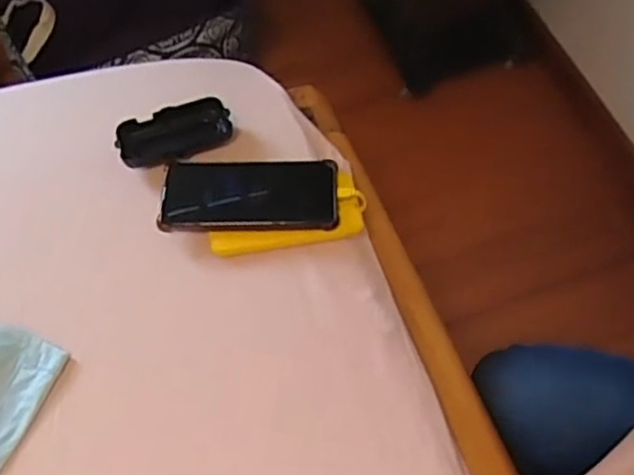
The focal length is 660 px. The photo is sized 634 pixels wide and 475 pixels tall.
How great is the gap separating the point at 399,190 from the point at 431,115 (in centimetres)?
17.1

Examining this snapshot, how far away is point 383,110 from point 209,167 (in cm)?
78.8

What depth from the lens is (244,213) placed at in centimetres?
59.8

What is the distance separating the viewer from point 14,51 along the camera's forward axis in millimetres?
1082

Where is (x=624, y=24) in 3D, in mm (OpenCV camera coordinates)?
(592, -410, 1279)

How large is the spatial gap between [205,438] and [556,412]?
0.300 m

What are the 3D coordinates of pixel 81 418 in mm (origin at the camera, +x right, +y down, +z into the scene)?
(-197, 152, 557)

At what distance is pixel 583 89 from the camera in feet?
4.354

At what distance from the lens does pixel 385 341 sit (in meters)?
0.579

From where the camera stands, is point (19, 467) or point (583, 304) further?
point (583, 304)

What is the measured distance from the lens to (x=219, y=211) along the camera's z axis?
0.601 meters

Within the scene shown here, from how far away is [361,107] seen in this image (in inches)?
52.86

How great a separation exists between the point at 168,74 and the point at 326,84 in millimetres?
649

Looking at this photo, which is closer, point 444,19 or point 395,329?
point 395,329

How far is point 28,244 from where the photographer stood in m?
0.626

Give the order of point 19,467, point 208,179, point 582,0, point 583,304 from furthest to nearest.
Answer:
point 582,0 → point 583,304 → point 208,179 → point 19,467

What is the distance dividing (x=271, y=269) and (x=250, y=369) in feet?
0.296

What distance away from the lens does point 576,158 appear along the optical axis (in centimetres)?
129.4

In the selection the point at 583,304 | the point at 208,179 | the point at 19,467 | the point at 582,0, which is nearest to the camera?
the point at 19,467

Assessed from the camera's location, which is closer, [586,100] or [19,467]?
[19,467]

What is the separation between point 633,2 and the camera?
126.1 centimetres

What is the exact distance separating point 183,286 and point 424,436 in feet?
0.806

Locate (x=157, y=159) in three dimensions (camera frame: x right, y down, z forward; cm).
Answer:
(-15.3, -7.5, 63.8)
